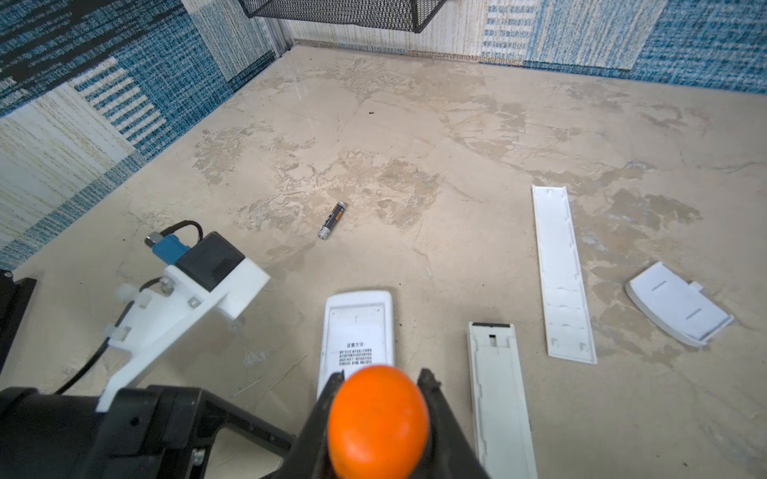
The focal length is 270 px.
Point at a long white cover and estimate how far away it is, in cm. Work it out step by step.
Location: (560, 274)
Opposite edges: (545, 187), (573, 361)
Apparent size = √((573 - 545)² + (361 - 187)²) = 176 px
Real size ≈ 14.9 cm
Depth = focal length · real size / apparent size = 270 · 14.9 / 176 = 22.9 cm
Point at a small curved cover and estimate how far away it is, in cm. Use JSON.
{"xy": [676, 306], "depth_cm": 19.0}
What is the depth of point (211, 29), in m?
0.502
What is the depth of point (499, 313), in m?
0.210
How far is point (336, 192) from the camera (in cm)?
31.1
